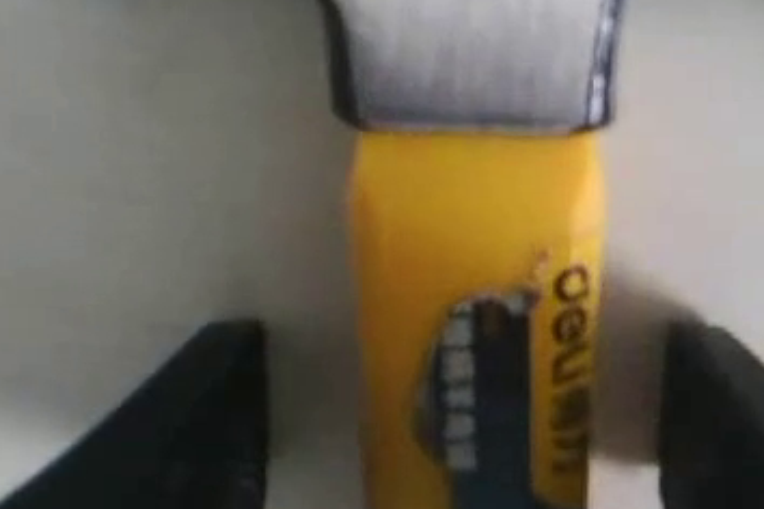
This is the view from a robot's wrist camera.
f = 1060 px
Query: Where is the hammer at (x=467, y=61) vertically relative to where my hand is pointing, in the wrist camera image?
[a] 2 in up [b] 2 in down
Result: [a]
Query: Let me know the depth of the hammer at (x=467, y=61).
Result: 3 in
